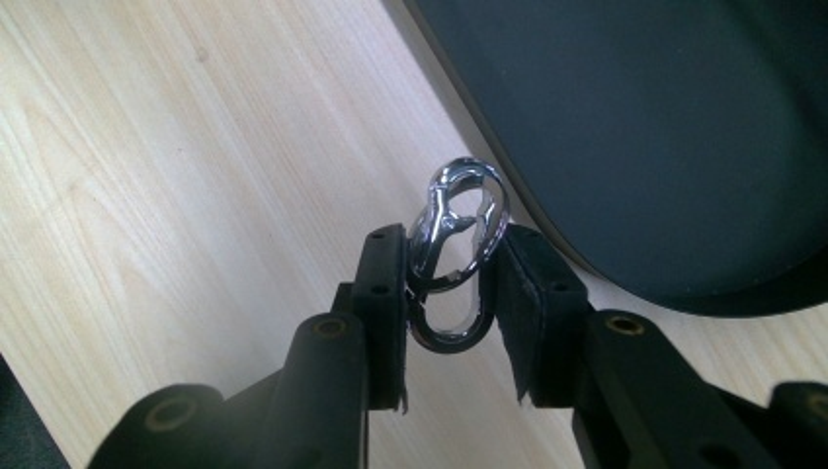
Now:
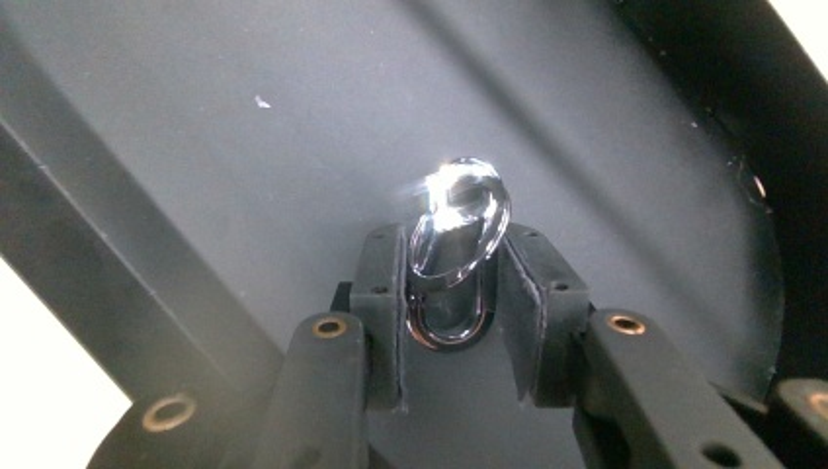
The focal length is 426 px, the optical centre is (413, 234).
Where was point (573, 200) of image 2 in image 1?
[742, 43]
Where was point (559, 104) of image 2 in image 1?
out of view
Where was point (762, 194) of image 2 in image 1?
out of view
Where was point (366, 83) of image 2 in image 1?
out of view
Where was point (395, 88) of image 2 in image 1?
out of view
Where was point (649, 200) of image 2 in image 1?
[801, 50]
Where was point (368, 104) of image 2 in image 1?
out of view
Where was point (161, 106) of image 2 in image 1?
out of view
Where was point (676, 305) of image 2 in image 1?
[805, 130]
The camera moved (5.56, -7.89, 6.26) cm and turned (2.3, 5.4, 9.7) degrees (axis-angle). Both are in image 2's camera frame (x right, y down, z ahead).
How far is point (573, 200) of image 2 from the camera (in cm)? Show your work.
Same point in image 1: (742, 43)
Lens distortion: small
Corrected for the turn = (742, 43) rotated by (-2.3, -5.4, -9.7) degrees = (645, 29)
Parallax in y = 29 − 200 = -171 px
Pixels from centre = 29 − 234 = -205 px
Depth = (focal length × move down − pixels from centre × move ahead) ÷ parallax = (426 × (-7.89) − (-205) × 6.26) ÷ (-171) = (-3361.14 − (-1283.3)) ÷ (-171) = -2077.84 ÷ (-171) = 12.2 cm
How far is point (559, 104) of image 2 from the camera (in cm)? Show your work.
Same point in image 1: out of view, so can't triangulate
Depth ≈ 11.8 cm
